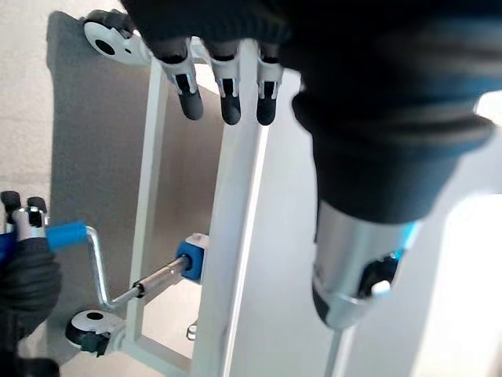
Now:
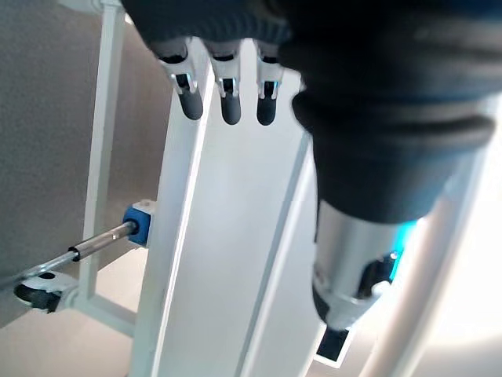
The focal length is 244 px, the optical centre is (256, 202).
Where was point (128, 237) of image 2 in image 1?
[182, 273]
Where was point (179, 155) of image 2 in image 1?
[235, 183]
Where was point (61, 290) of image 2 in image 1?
[110, 332]
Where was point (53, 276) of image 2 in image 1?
[102, 316]
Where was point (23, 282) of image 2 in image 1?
[73, 324]
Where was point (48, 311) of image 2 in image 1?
[97, 354]
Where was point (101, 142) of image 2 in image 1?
[149, 180]
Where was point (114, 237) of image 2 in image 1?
[172, 272]
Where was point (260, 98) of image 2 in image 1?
on the gripper
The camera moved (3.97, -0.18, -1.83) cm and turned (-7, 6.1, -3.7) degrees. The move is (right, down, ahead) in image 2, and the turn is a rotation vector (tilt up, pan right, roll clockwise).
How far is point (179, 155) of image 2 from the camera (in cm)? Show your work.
In image 1: (235, 183)
Lens distortion: small
With the camera's turn undone = (235, 183) rotated by (7, -6.1, 3.7) degrees = (210, 150)
Parallax in x = 210 - 179 = 31 px
Pixels from centre = 210 - 256 = -46 px
Depth = (focal length * move right - pixels from centre * move ahead) / parallax = (244 * 3.97 - (-46) * (-1.83)) / 31 = (968.68 - 84.18) / 31 = 884.5 / 31 = 28.5 cm
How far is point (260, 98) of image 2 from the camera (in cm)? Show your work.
In image 1: it moves with the camera, so can't triangulate
Depth by eye ~ 17.1 cm
